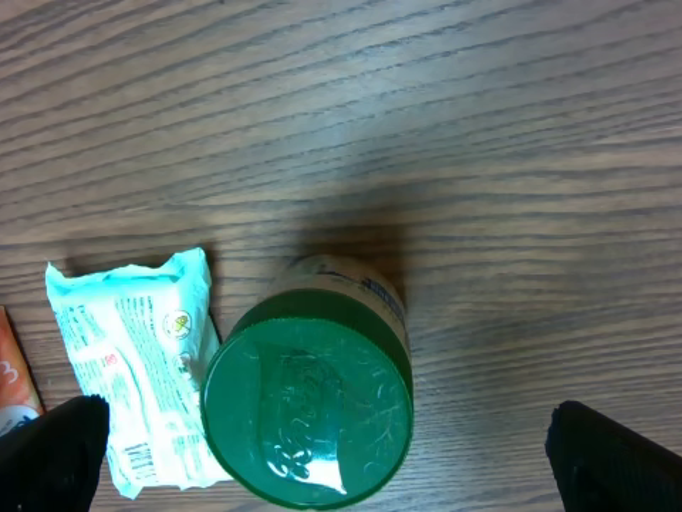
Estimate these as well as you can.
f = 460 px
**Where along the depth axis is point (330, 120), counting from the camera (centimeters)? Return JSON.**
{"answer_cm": 19.9}

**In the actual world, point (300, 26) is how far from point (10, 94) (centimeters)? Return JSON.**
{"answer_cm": 14.0}

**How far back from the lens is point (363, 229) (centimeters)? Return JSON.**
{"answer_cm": 20.8}

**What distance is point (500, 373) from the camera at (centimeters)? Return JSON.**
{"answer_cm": 21.6}

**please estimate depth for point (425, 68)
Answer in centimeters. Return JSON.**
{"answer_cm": 19.1}

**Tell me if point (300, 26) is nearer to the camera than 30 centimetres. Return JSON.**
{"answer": true}

